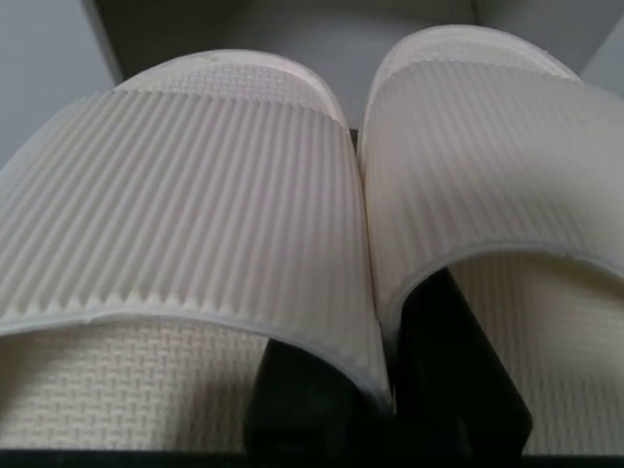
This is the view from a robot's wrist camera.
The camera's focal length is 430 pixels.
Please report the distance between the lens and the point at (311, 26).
Around 368 mm.
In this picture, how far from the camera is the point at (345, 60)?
Around 348 mm.
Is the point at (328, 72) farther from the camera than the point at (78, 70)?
Yep.
